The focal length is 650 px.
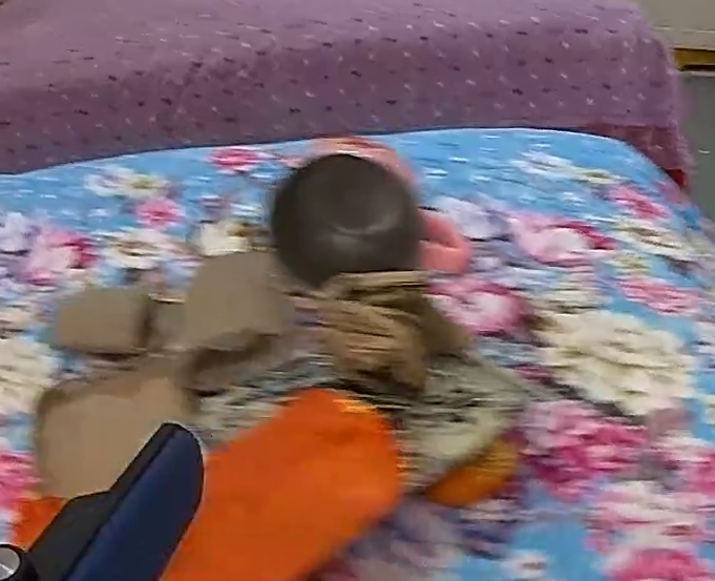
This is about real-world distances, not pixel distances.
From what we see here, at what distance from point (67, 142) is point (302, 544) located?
970 mm

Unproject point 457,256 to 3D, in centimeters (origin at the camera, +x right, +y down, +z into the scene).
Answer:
(5.1, -1.7, 33.2)

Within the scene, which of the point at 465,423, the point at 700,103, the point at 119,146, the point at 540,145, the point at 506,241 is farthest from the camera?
the point at 700,103

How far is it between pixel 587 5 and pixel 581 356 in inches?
36.44

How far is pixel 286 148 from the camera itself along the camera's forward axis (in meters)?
0.456

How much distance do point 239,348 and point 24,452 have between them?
4.40 inches

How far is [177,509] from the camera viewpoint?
105 mm

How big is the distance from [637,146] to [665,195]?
0.701m

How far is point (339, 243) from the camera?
0.323 m

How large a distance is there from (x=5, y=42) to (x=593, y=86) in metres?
1.193

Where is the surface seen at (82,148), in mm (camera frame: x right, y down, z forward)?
(-459, -222, 984)

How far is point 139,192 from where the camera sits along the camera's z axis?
1.386 ft

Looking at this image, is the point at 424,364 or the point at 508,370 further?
the point at 508,370

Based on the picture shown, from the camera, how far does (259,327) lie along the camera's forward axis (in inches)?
10.51

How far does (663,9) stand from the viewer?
7.295ft

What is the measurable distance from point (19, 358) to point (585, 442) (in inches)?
10.94

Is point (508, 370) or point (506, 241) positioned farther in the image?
point (506, 241)

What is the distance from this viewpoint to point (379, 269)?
31.2 centimetres

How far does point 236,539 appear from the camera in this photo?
193mm

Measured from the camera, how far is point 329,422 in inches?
8.02

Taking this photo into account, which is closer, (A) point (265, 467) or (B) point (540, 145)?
(A) point (265, 467)

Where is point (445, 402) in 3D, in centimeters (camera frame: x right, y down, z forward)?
(3.1, 4.1, 23.2)

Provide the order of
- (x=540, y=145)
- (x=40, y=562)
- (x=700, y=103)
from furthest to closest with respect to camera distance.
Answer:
(x=700, y=103)
(x=540, y=145)
(x=40, y=562)
